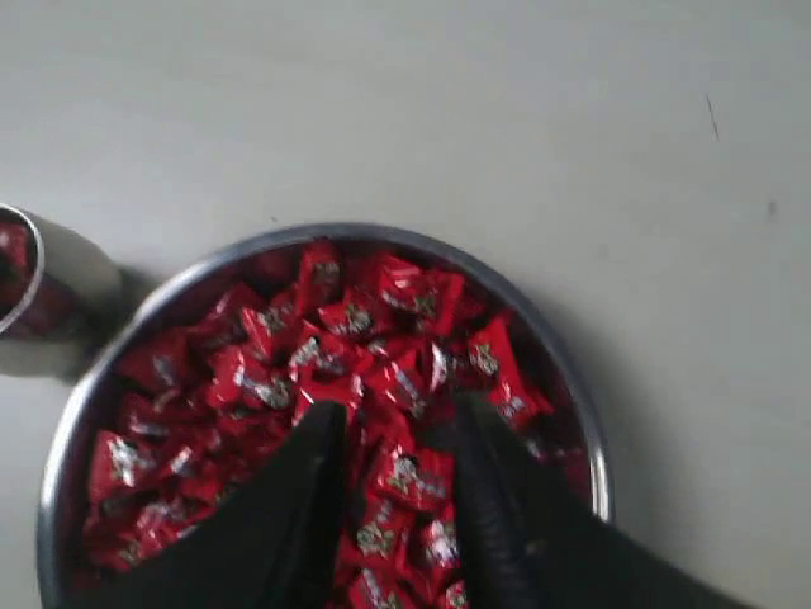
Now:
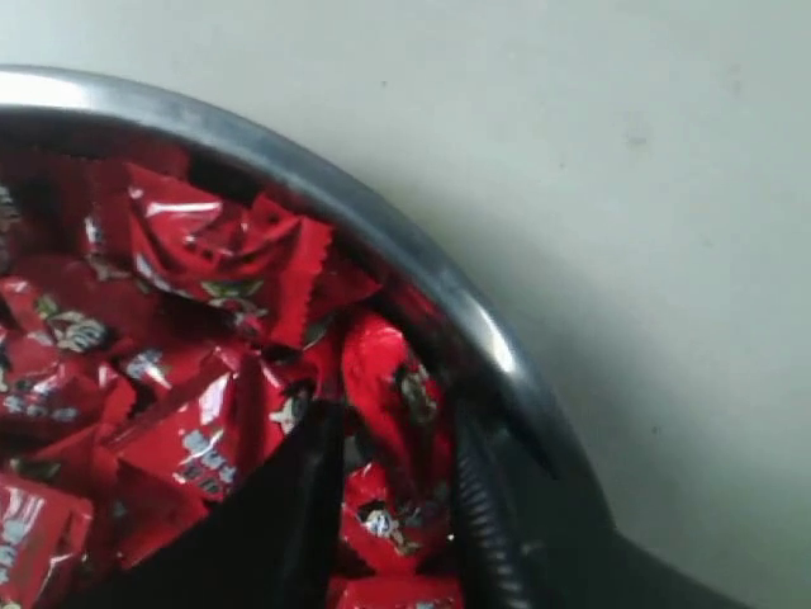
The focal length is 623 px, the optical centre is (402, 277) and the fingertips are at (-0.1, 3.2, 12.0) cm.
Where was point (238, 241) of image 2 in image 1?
[426, 283]
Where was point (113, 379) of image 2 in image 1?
[362, 353]
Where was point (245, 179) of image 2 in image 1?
[429, 259]
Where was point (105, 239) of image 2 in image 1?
[369, 287]
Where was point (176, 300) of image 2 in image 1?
[398, 312]
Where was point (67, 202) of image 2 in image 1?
[356, 274]
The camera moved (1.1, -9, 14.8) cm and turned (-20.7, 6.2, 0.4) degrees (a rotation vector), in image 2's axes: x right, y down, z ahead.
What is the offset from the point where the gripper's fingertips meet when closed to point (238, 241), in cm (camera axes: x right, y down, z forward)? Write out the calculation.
Same point in image 1: (426, 283)
Lens distortion: small
With the camera's turn undone = (426, 283) rotated by (20.7, -6.2, -0.4) degrees = (356, 48)
Parallax in y = 48 - 241 = -193 px
Pixels from centre = 48 - 277 = -229 px
Depth = (focal length * move down - pixels from centre * move ahead) / parallax = (623 * (-9) - (-229) * 14.8) / (-193) = (-5607 - (-3389.2)) / (-193) = -2217.8 / (-193) = 11.5 cm
Right of the camera = (x - centre x) * depth / focal length = (238 - 402) * 11.5 / 623 = -3.0 cm
Down from the camera = (y - centre y) * depth / focal length = (241 - 277) * 11.5 / 623 = -0.7 cm
Offset = (right, down, depth) - fingertips = (-3.0, -0.7, 11.5) - (-0.1, 3.2, 12.0) = (-2.9, -3.9, -0.5) cm
Between the fingers? no
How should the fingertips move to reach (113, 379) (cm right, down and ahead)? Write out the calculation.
Same point in image 1: (362, 353)
Lens distortion: small
With the camera's turn undone = (362, 353) rotated by (20.7, -6.2, -0.4) degrees = (291, 124)
Parallax in y = 124 - 379 = -255 px
Pixels from centre = 124 - 277 = -153 px
Depth = (focal length * move down - pixels from centre * move ahead) / parallax = (623 * (-9) - (-153) * 14.8) / (-255) = (-5607 - (-2264.4)) / (-255) = -3342.6 / (-255) = 13.1 cm
Right of the camera = (x - centre x) * depth / focal length = (113 - 402) * 13.1 / 623 = -6.1 cm
Down from the camera = (y - centre y) * depth / focal length = (379 - 277) * 13.1 / 623 = 2.1 cm
Offset = (right, down, depth) - fingertips = (-6.1, 2.1, 13.1) - (-0.1, 3.2, 12.0) = (-6.0, -1.1, 1.1) cm
Between the fingers? no
